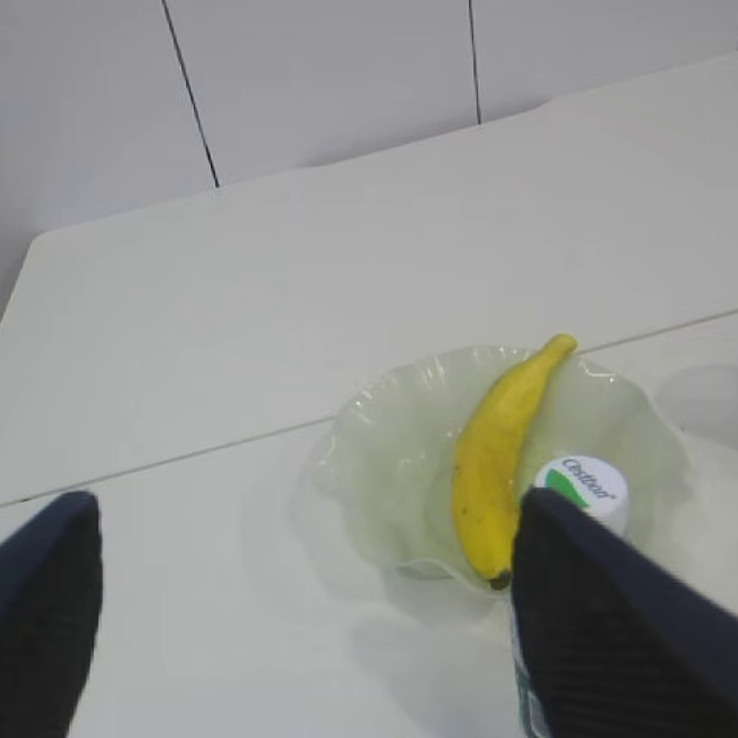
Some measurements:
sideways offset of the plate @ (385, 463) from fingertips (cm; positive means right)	6
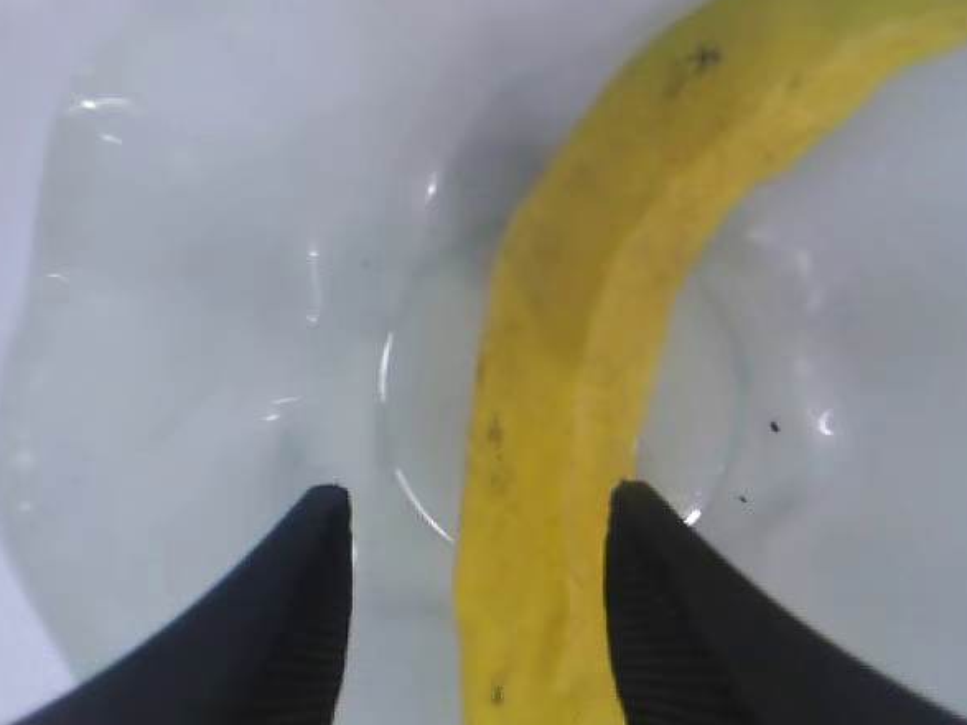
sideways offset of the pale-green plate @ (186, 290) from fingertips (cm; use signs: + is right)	-6
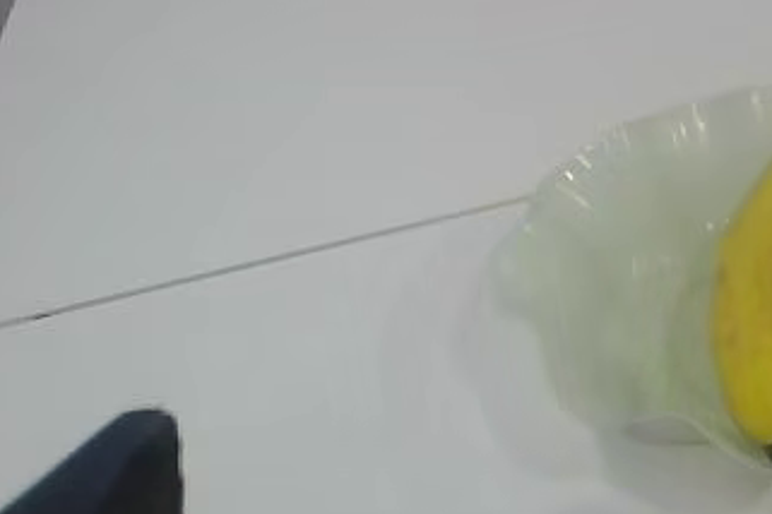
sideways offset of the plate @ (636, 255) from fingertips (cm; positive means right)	7
